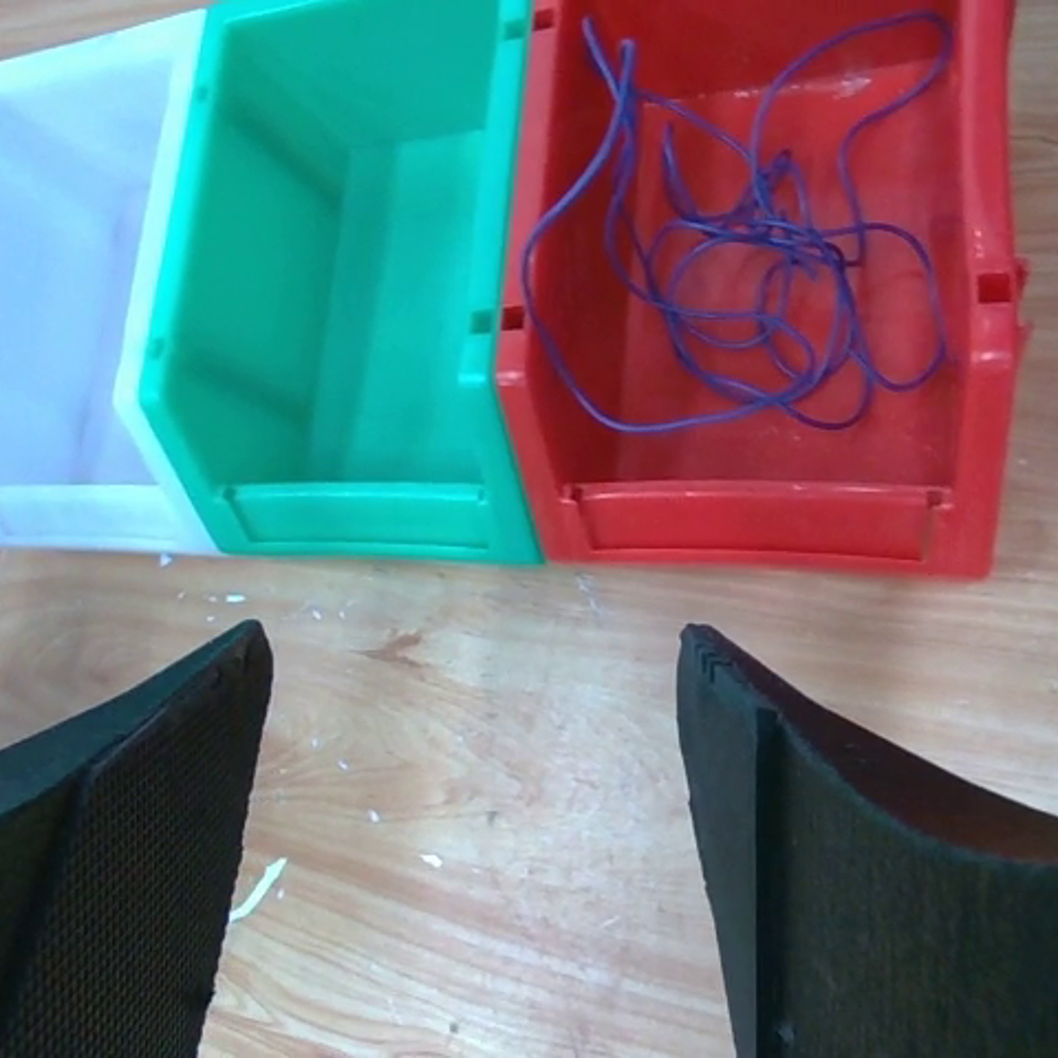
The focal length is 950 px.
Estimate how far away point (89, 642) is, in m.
0.39
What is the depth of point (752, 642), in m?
0.28
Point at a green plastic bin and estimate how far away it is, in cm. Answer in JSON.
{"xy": [318, 386], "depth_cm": 36.2}
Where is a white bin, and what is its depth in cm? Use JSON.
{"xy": [18, 419], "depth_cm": 38.2}
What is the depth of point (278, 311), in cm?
34.0
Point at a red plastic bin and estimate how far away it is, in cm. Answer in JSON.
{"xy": [752, 490], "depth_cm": 24.7}
